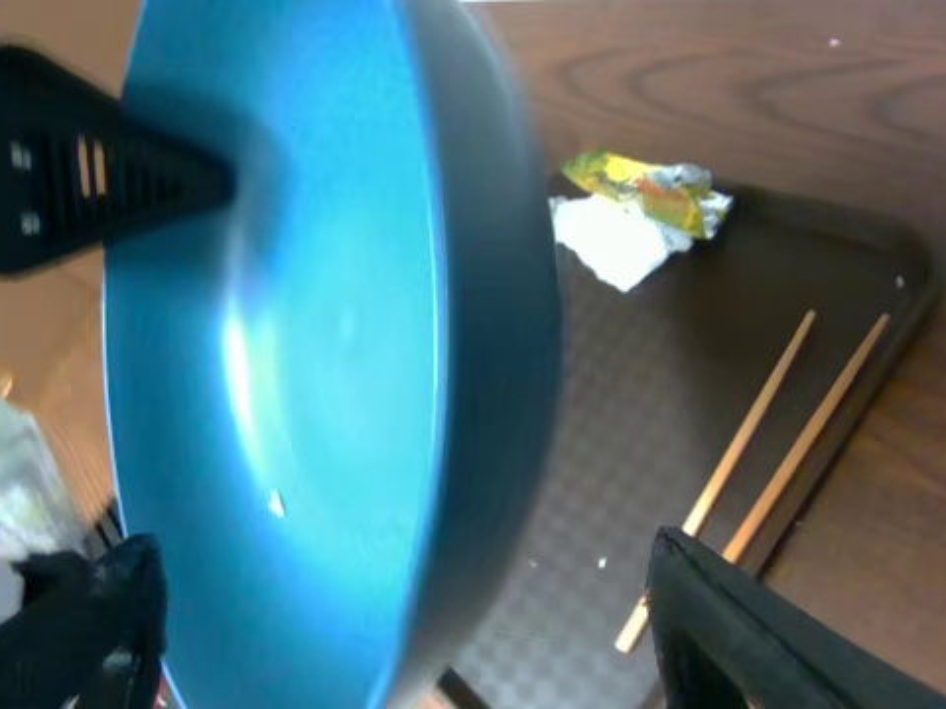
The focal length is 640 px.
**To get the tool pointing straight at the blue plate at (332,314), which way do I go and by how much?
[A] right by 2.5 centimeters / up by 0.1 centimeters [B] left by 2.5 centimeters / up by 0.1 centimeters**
[B] left by 2.5 centimeters / up by 0.1 centimeters

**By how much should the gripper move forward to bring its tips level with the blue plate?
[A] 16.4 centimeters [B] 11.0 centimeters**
[B] 11.0 centimeters

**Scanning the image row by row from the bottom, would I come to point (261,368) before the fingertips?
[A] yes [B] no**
[B] no

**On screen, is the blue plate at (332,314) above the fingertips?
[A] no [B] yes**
[B] yes

